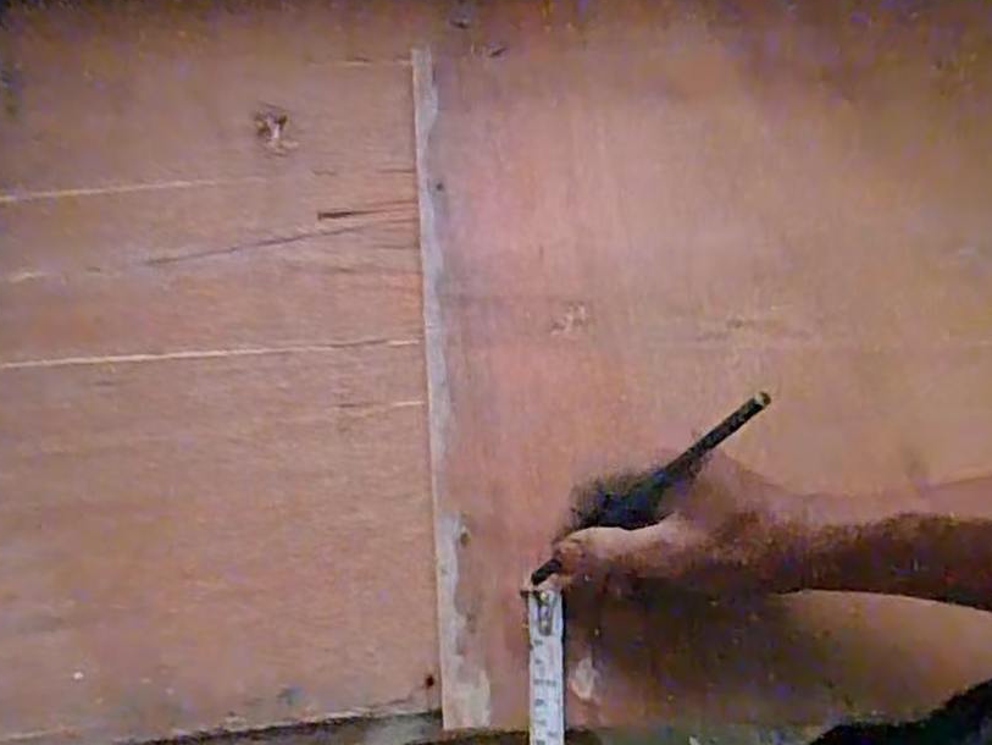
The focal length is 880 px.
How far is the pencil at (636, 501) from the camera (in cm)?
43.1
